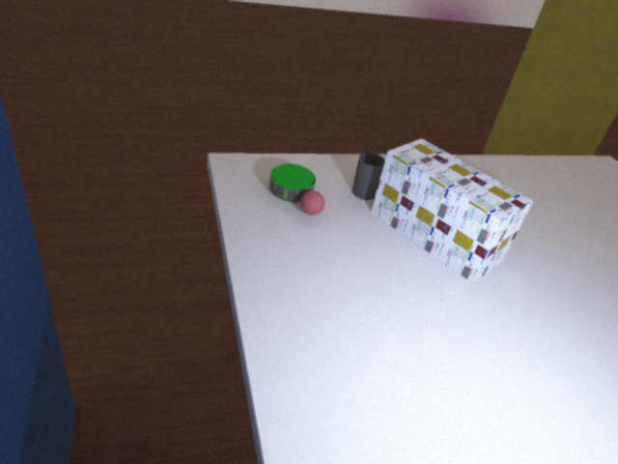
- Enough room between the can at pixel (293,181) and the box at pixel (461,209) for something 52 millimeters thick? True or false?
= true
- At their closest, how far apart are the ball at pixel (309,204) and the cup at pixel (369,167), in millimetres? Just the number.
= 89
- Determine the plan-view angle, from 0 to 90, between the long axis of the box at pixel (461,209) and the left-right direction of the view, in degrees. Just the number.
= 47
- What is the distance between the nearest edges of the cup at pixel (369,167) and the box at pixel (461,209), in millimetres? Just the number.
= 25
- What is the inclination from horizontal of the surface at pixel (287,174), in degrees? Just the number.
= 0
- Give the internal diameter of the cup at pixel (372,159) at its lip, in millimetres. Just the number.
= 46
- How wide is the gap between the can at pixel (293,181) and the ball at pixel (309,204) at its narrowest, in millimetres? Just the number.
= 10
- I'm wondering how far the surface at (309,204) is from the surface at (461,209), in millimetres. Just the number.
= 251
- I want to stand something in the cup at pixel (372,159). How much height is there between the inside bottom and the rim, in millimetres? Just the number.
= 69
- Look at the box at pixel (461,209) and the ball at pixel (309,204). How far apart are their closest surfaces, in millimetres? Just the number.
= 93
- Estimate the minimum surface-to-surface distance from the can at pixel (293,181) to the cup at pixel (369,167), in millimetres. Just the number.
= 76
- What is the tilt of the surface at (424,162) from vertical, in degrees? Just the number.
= 90
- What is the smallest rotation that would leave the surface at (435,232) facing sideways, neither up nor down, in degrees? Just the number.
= 0
